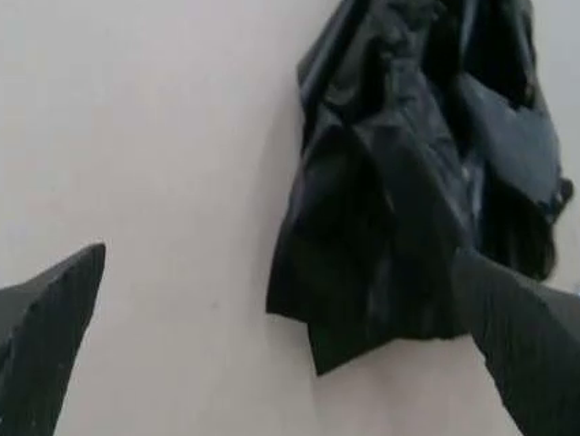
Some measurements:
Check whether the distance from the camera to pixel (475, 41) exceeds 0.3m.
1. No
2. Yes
2.
